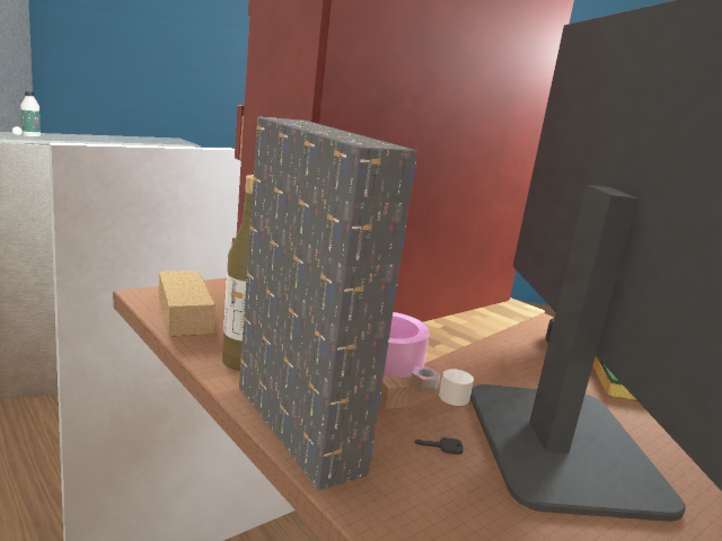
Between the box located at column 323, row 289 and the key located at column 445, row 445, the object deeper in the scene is the key.
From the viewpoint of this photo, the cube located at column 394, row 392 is 0.669 m away.
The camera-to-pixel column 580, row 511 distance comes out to 0.536 m.
